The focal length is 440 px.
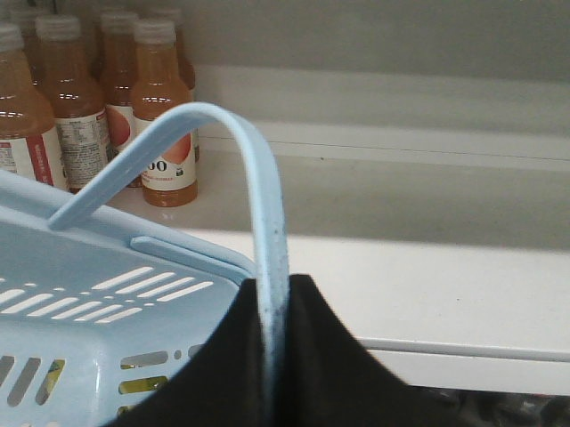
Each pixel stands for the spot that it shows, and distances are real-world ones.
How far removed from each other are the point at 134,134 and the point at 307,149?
25.1 cm

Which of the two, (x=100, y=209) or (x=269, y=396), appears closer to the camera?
(x=269, y=396)

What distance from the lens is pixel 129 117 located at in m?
0.482

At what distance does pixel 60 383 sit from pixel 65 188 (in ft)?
0.774

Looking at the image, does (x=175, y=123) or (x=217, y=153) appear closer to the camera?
(x=175, y=123)

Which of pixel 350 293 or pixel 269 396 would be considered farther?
pixel 350 293

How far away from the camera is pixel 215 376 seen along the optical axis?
74mm

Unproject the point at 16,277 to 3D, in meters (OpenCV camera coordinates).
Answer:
(-0.120, 0.040, 0.211)

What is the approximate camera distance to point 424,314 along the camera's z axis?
0.387 metres

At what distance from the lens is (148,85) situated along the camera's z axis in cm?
45.2

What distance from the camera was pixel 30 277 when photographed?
8.40 inches

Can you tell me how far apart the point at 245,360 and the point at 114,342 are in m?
0.258

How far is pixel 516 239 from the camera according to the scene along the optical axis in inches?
19.61

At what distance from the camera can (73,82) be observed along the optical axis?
0.456m

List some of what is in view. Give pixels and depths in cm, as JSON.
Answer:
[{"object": "basket handle", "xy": [258, 187], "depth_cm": 10.5}]

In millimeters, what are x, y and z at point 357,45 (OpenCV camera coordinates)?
(109, -189, 571)

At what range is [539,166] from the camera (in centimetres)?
62.9

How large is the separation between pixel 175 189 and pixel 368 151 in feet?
0.928
